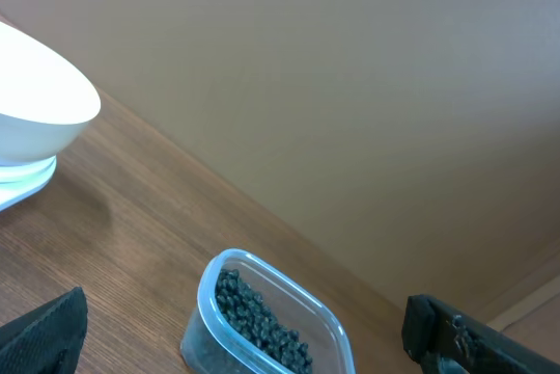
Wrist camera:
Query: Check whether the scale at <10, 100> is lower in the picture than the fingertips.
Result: No.
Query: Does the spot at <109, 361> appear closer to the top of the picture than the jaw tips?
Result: No.
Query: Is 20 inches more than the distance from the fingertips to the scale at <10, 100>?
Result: Yes.
